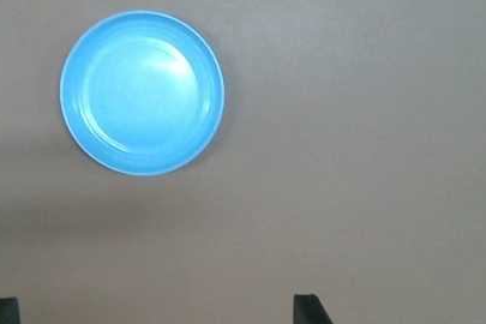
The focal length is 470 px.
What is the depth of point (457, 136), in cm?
59.0
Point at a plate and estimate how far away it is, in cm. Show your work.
Pixel: (141, 90)
Opposite edges: (59, 93), (225, 93)
Apparent size = 225 - 59 = 166 px
Physical size ≈ 20.1 cm
Depth = focal length * physical size / apparent size = 470 * 20.1 / 166 = 56.9 cm
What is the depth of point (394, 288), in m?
0.62
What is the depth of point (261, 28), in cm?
57.2
